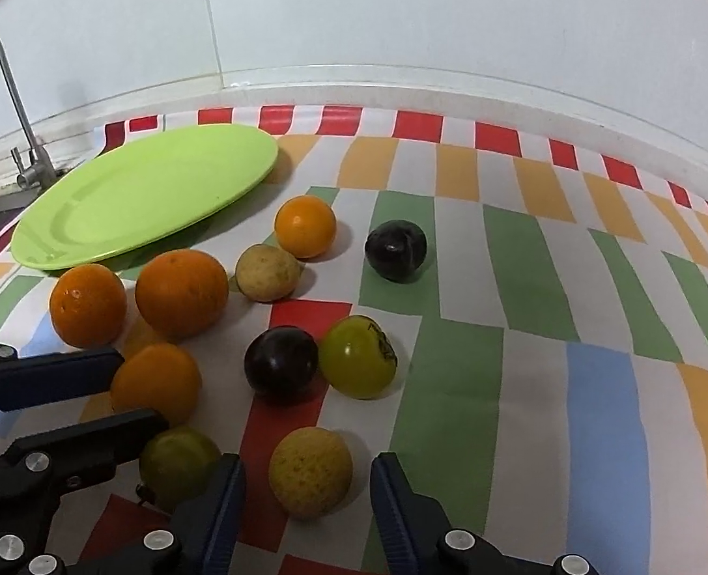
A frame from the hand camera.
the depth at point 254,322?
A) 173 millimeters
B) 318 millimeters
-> A)
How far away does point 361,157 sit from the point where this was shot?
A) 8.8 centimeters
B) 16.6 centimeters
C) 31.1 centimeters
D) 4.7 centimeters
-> C)
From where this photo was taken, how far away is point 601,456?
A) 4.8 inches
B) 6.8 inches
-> A)
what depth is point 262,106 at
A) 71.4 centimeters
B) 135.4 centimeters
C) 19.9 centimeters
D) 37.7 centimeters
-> D)
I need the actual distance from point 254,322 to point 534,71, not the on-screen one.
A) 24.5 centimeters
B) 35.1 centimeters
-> B)
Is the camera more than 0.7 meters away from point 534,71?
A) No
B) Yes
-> A)
